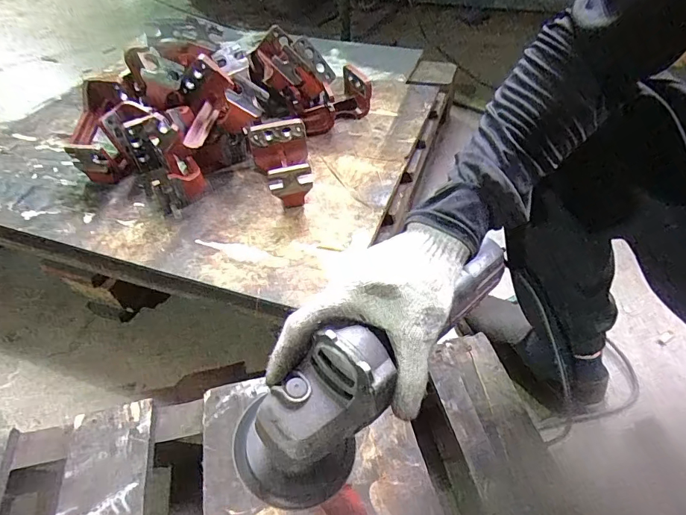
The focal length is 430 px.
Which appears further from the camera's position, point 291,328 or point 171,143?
point 171,143

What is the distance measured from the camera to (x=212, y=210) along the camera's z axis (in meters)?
0.764

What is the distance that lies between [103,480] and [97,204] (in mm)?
492

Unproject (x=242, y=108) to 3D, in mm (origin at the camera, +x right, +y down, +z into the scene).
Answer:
(-177, -263, 765)

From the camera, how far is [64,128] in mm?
1006

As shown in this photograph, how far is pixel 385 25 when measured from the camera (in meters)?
1.744

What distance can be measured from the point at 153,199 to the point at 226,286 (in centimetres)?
26.6

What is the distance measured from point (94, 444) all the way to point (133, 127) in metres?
0.532

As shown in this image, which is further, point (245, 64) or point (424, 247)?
point (245, 64)

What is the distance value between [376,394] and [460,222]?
136 millimetres

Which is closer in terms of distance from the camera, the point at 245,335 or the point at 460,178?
the point at 460,178

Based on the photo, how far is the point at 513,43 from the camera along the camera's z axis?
1.564m

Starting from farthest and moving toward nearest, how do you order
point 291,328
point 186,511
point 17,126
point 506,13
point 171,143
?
point 506,13, point 17,126, point 171,143, point 186,511, point 291,328

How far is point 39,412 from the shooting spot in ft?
2.311

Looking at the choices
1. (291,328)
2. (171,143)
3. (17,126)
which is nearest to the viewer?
(291,328)

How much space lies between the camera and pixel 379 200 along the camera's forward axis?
2.502 ft

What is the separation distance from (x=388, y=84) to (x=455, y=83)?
211 mm

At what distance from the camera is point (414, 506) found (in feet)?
1.564

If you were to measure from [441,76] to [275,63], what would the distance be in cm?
47.0

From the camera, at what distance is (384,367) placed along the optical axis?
29.3cm

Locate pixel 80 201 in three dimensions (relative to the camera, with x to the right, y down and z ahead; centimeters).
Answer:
(-49.1, -10.5, 80.8)

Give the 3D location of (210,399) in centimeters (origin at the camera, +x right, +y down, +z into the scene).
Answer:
(-17.7, 19.0, 57.8)

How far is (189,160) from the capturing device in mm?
778
